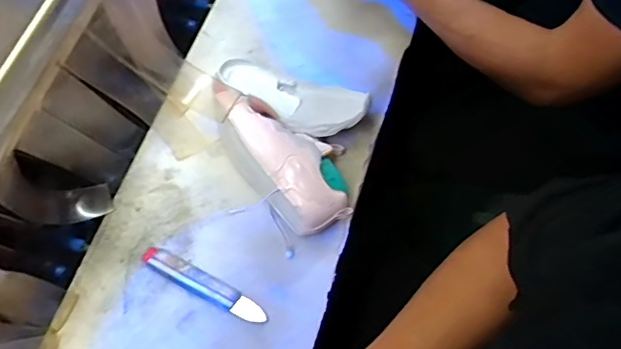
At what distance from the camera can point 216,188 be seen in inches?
26.29

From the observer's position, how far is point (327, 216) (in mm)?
596

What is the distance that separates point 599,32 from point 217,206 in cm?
46.5

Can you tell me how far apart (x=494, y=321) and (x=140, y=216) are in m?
0.434

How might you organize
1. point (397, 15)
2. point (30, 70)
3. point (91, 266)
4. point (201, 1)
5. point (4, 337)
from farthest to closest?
point (201, 1), point (397, 15), point (91, 266), point (4, 337), point (30, 70)

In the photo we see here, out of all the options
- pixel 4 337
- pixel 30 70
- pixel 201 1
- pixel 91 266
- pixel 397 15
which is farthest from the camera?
pixel 201 1

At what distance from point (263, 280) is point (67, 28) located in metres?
0.342

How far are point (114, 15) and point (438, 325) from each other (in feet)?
1.528

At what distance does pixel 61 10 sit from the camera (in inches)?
19.46

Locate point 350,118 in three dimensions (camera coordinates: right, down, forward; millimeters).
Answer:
(50, -69, 639)

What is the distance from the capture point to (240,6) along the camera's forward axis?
0.769 metres

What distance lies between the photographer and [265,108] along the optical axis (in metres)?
0.658

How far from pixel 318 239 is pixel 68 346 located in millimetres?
311

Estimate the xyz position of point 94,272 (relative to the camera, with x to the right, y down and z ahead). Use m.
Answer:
(-0.263, 0.119, 0.631)

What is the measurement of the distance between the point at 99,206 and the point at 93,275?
84 millimetres

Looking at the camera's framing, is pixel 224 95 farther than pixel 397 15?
No

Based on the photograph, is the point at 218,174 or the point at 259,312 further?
the point at 218,174

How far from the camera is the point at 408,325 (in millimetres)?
449

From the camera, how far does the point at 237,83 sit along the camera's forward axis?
68.2cm

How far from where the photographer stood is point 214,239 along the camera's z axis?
2.077 ft

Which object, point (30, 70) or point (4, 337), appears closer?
point (30, 70)

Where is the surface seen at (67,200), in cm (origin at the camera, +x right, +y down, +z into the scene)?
(-30.3, 3.2, 64.4)

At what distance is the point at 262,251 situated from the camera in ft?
2.031
